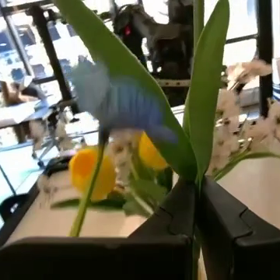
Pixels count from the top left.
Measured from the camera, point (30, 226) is 0.660 m away.
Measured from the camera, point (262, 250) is 0.043 m away.
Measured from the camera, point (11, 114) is 2.213 m away.
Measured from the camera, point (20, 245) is 0.037 m away.
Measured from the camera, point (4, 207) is 0.765 m away.
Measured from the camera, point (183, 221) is 0.063 m away.
